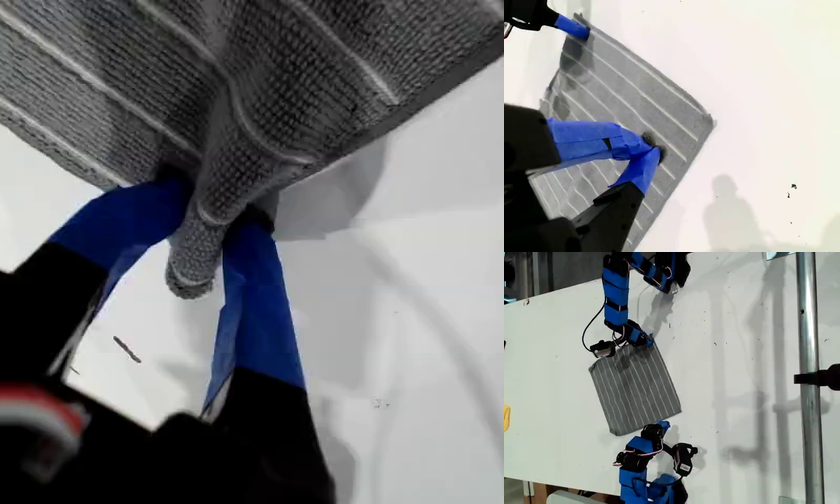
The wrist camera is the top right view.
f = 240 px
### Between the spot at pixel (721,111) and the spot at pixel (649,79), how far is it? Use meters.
About 0.10 m.

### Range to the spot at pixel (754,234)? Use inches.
About 8 in.

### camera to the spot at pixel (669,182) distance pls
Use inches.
About 10 in.

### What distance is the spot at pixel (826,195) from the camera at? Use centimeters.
About 18 cm.

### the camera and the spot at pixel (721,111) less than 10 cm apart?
No.

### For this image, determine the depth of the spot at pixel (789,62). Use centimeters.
About 20 cm.

